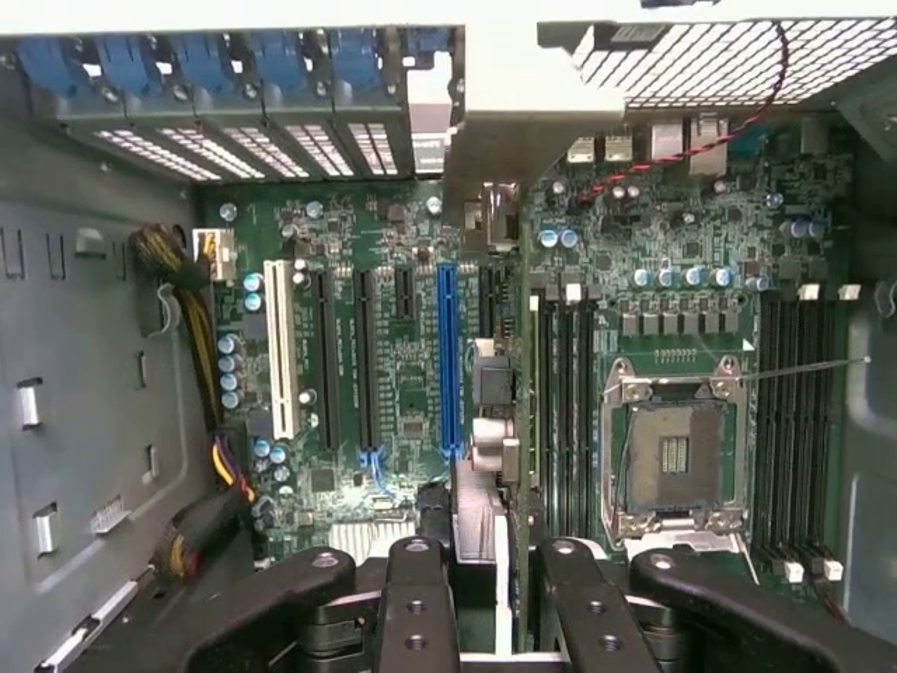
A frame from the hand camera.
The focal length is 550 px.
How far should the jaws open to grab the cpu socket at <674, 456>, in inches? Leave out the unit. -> 3.0
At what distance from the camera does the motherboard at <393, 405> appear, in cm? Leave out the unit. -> 28.1
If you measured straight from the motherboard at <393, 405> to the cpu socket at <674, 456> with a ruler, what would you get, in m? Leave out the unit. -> 0.149
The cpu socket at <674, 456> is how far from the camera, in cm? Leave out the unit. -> 28.7
